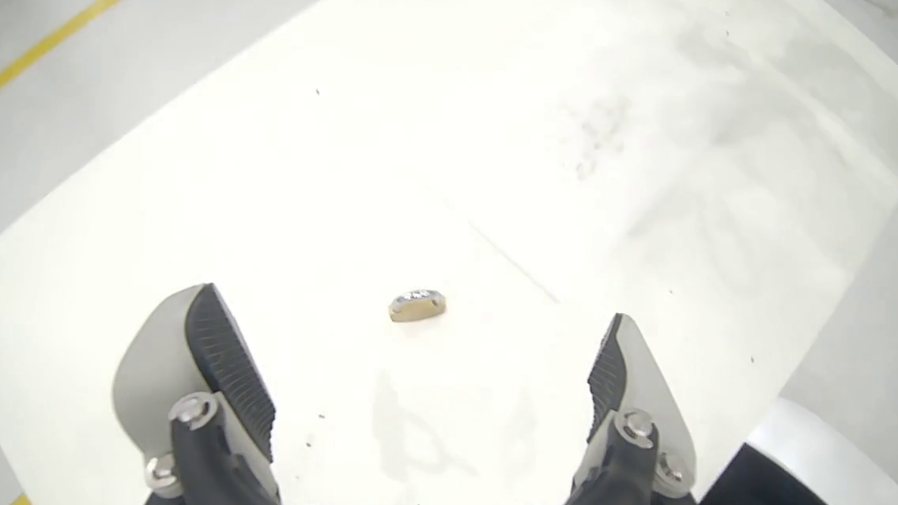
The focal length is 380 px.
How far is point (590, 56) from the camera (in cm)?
38.3
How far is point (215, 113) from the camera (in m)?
0.36
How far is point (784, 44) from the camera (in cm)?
40.1
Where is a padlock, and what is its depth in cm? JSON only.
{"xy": [415, 304], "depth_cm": 29.3}
